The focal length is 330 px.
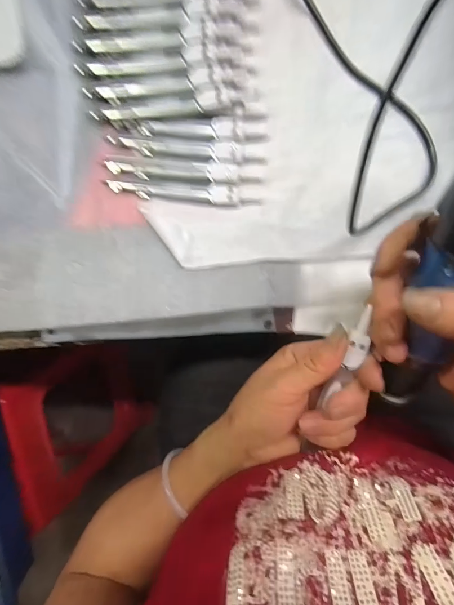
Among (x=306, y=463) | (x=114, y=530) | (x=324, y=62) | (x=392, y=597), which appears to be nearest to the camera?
(x=392, y=597)

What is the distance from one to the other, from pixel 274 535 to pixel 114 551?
0.154 metres

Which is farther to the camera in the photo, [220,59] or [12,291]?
[12,291]

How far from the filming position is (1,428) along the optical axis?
493 millimetres

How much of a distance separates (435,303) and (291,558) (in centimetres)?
16.1

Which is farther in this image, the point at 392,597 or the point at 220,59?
the point at 220,59

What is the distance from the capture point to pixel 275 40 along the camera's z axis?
0.246 meters

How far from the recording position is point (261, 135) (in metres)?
0.256

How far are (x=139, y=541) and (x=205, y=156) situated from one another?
0.314 m

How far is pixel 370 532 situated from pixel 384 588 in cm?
2.7

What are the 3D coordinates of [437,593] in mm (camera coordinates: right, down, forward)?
(111, 154, 172)

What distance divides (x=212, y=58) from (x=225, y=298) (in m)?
0.178

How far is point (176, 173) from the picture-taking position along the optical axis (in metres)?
0.263

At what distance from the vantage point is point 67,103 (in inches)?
10.27

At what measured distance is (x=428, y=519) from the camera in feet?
0.638

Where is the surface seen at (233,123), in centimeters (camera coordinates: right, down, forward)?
(0.5, -13.9, 25.1)

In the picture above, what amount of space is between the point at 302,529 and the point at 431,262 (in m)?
0.171

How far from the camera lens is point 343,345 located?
20.7 centimetres

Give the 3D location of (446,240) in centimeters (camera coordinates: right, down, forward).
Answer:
(10.6, -3.0, 15.7)

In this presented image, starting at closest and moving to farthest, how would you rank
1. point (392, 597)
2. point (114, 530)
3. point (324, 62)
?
1. point (392, 597)
2. point (324, 62)
3. point (114, 530)

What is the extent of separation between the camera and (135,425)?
859 mm

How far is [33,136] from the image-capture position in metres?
0.267

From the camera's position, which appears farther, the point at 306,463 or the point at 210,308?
the point at 210,308
